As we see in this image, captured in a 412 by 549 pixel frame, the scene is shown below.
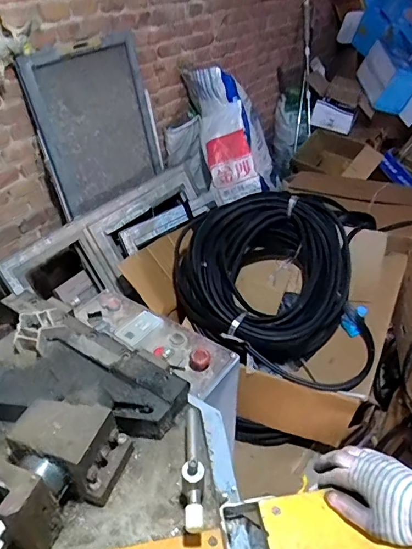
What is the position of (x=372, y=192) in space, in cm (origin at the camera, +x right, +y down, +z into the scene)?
(81.9, -40.5, 214.4)

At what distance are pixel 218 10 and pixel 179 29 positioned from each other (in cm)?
38.6

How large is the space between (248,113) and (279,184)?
21.17 inches

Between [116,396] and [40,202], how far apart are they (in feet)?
4.21

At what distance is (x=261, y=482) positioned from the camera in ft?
5.28

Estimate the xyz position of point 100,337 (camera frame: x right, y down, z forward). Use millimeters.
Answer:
(-182, 109, 754)

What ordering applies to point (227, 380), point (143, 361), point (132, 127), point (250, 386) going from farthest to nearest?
point (132, 127) > point (250, 386) > point (227, 380) > point (143, 361)

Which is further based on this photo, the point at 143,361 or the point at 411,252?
the point at 411,252

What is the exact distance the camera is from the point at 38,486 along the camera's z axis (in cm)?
48.0

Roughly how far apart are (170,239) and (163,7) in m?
1.03

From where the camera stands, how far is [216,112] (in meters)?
2.11

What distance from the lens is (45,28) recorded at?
57.04 inches

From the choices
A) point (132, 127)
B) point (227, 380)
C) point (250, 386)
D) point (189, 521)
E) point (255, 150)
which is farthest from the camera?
point (255, 150)

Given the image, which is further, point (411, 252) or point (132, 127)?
point (132, 127)

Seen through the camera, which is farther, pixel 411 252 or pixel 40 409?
pixel 411 252

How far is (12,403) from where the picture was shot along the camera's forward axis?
2.127 ft

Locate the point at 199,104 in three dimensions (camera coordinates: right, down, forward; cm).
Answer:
(-3.2, -85.9, 219.1)

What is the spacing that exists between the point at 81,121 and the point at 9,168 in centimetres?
31.9

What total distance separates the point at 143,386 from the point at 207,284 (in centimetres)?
84.2

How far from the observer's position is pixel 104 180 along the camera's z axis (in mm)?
1817

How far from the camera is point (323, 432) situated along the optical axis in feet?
5.00

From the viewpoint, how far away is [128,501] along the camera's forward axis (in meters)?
0.58

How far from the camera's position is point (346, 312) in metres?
1.53
